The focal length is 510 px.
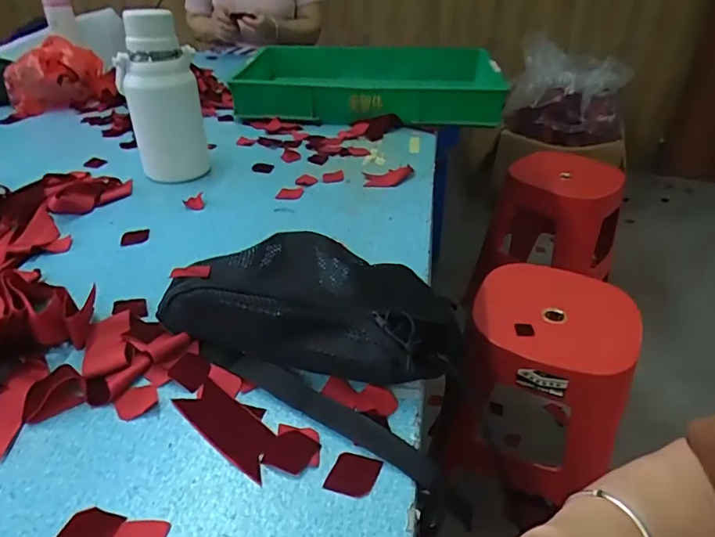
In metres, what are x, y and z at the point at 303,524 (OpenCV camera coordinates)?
(-0.036, 0.173, 0.346)

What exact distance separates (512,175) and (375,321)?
1.025 meters

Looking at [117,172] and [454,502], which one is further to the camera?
[117,172]

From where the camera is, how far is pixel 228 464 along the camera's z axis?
0.381 m

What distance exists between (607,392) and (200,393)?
67.3 cm

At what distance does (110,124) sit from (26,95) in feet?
0.701

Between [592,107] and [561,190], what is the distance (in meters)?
0.626

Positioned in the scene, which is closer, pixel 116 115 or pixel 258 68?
pixel 116 115

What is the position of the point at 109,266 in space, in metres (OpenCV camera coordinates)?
(-0.291, -0.002, 0.597)

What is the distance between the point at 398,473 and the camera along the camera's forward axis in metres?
0.375

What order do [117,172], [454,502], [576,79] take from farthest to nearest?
[576,79]
[117,172]
[454,502]

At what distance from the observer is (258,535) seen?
340 millimetres

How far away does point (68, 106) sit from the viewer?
42.33 inches

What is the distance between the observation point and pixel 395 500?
360mm

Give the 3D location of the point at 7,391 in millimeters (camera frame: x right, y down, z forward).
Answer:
(-292, 102, 426)

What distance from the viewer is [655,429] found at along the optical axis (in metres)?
1.331

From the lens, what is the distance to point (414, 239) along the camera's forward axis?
65.5cm

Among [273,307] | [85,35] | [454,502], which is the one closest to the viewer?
[273,307]

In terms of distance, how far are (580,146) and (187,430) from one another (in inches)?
66.88

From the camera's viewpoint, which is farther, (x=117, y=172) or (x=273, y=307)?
(x=117, y=172)

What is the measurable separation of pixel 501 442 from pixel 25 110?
4.243 feet

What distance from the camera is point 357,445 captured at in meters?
0.393

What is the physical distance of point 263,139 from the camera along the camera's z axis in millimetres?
922
